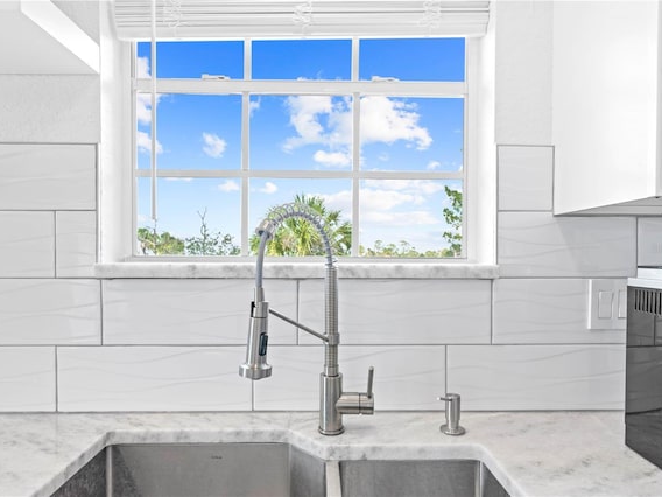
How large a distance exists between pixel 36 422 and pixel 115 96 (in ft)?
2.71

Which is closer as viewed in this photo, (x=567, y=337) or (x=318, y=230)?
(x=318, y=230)

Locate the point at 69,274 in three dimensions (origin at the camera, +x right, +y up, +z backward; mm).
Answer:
(-629, -63, -1163)

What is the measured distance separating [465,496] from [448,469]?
0.23 ft

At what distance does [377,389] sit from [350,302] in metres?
0.22

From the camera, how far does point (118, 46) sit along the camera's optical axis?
1.29 metres

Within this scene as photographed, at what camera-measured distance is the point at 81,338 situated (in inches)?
45.9

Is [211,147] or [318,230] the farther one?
[211,147]

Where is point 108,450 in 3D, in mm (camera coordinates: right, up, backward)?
(-483, -439, -1053)

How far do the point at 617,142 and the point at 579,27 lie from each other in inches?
12.8

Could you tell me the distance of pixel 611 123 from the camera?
91 cm

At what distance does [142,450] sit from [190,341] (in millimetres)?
258

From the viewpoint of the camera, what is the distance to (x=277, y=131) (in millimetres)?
1360

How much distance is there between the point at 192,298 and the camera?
3.87 ft

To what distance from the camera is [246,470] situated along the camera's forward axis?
42.5 inches

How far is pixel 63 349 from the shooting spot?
1165 mm

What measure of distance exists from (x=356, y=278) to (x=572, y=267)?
1.74 ft

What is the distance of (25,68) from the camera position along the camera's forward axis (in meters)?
1.12

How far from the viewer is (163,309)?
117 centimetres

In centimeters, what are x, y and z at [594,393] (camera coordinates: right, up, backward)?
(65, -36, -122)
